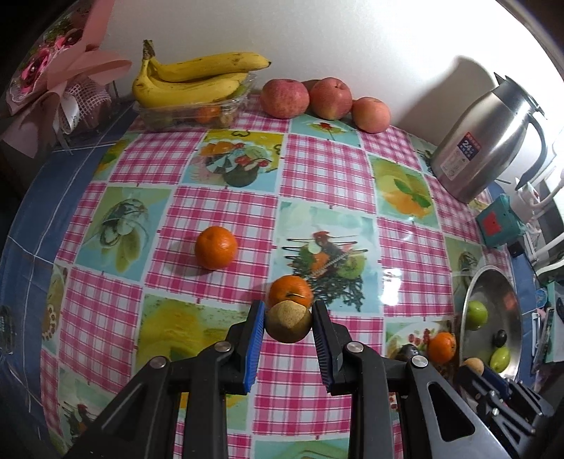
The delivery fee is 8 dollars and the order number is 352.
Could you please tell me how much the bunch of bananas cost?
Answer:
I'm sorry, but the photo doesn't show what the bananas cost.
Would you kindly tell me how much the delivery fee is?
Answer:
8 dollars.
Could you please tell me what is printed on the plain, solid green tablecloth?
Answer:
The tablecloth isn't plain green; it has a patchwork of pink checked squares and fruit pictures.
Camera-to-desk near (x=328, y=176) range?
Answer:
0.266 m
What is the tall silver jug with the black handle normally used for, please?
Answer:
Holding and pouring drinks.
